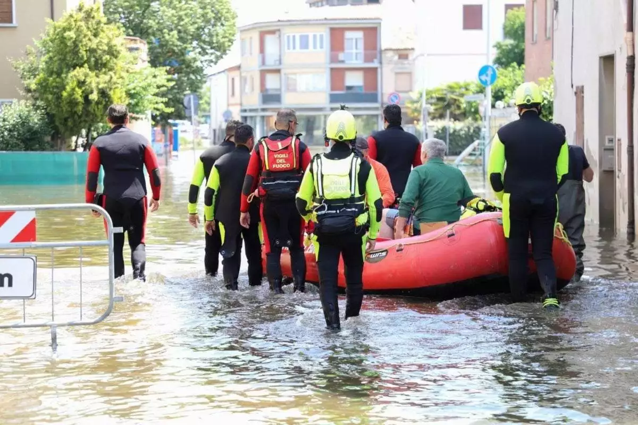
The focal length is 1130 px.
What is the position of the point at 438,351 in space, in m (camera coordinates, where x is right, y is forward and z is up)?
(0.79, 7.45, -0.92)

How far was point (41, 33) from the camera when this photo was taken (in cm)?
3328

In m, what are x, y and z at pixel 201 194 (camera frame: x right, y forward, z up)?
(-2.41, 23.28, 0.38)

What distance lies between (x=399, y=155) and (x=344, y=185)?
3.37 m

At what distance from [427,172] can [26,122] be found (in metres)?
22.8

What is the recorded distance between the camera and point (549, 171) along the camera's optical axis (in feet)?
29.5

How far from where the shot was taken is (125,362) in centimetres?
721

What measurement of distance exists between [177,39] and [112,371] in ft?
152

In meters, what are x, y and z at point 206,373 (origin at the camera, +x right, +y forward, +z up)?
(-0.68, 6.87, -0.98)

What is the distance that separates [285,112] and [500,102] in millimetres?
29523

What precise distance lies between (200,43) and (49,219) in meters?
38.4

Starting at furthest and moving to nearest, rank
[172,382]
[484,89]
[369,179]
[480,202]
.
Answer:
[484,89]
[480,202]
[369,179]
[172,382]

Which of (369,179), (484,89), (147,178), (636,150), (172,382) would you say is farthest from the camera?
(484,89)

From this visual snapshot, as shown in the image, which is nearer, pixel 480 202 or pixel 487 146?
pixel 480 202

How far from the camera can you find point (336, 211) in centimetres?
795

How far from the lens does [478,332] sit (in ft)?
26.5

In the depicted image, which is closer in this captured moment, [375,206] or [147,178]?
[375,206]

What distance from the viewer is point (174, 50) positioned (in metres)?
51.9

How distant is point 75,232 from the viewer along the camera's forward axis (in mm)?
15844

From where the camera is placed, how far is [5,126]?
100ft

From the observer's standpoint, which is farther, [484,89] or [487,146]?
[484,89]

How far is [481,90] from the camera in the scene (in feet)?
173

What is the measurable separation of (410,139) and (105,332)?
4.13m
